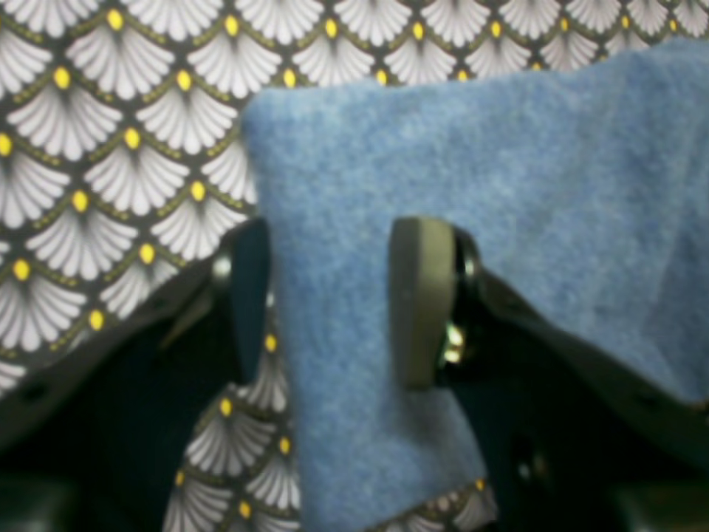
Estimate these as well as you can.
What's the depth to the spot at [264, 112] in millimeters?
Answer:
121mm from the camera.
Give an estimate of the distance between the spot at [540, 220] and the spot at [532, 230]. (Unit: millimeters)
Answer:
Estimated: 5mm.
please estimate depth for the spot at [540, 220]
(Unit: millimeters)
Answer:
136mm from the camera.
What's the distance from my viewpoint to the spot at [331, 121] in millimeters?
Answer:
It's about 118mm away.
